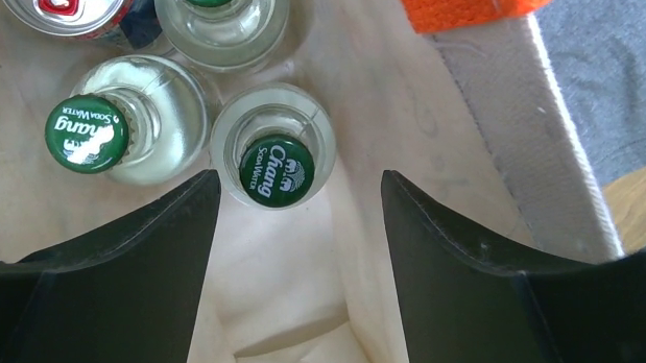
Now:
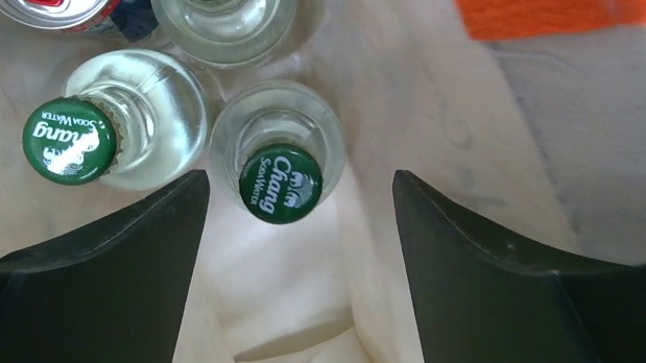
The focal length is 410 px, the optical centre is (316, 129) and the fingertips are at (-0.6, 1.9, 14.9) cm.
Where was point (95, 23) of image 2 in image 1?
[106, 30]
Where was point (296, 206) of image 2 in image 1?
[291, 190]
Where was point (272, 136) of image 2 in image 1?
[268, 130]
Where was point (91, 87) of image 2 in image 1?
[103, 87]
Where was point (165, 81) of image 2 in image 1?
[169, 83]
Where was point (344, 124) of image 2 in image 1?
[335, 122]
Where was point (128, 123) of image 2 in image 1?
[138, 119]
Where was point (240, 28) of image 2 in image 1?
[237, 34]
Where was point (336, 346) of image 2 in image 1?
[332, 339]
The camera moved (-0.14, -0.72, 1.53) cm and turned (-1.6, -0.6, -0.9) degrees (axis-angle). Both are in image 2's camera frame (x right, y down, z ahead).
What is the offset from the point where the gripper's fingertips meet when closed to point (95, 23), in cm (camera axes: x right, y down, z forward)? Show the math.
In image 1: (106, 30)
Lens distortion: small
With the camera's turn undone = (106, 30) rotated by (1.6, 0.6, 0.9) degrees = (112, 15)
Parallax in x = 112 - 95 = 17 px
Pixels from centre = 112 - 316 = -204 px
Depth = (focal length * move right - pixels from centre * move ahead) / parallax = (410 * (-0.14) - (-204) * 1.53) / 17 = (-57.4 - (-312.12)) / 17 = 254.72 / 17 = 15.0 cm
Right of the camera = (x - centre x) * depth / focal length = (95 - 316) * 15.0 / 410 = -8.1 cm
Down from the camera = (y - centre y) * depth / focal length = (23 - 129) * 15.0 / 410 = -3.9 cm
Offset = (right, down, depth) - fingertips = (-8.1, -3.9, 15.0) - (-0.6, 1.9, 14.9) = (-7.5, -5.8, 0.1) cm
Between the fingers? no
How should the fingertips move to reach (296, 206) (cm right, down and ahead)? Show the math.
In image 1: (291, 190)
Lens distortion: small
With the camera's turn undone = (291, 190) rotated by (1.6, 0.6, 0.9) degrees = (295, 178)
Parallax in y = 178 - 206 = -28 px
Pixels from centre = 178 - 129 = 49 px
Depth = (focal length * move down - pixels from centre * move ahead) / parallax = (410 * (-0.72) - 49 * 1.53) / (-28) = (-295.2 - 74.97) / (-28) = -370.17 / (-28) = 13.2 cm
Right of the camera = (x - centre x) * depth / focal length = (296 - 316) * 13.2 / 410 = -0.6 cm
Down from the camera = (y - centre y) * depth / focal length = (206 - 129) * 13.2 / 410 = 2.5 cm
Offset = (right, down, depth) - fingertips = (-0.6, 2.5, 13.2) - (-0.6, 1.9, 14.9) = (0.0, 0.6, -1.7) cm
Between the fingers? yes
